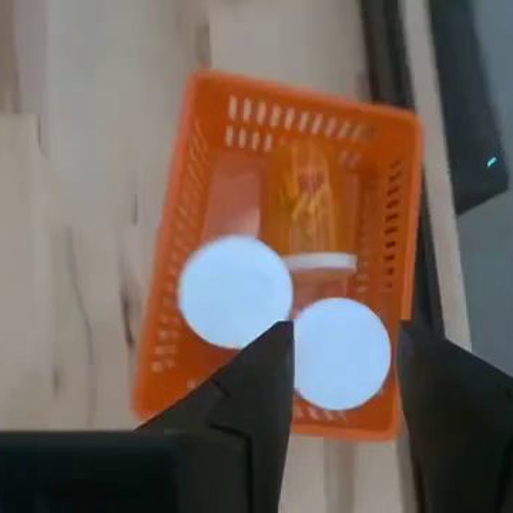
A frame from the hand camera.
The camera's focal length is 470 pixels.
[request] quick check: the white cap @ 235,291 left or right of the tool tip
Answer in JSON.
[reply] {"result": "left"}
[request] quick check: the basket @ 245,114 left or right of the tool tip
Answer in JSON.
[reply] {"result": "left"}
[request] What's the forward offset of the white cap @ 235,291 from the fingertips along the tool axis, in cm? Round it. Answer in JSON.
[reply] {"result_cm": 7}
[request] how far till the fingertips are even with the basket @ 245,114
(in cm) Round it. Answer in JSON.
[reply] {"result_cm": 14}
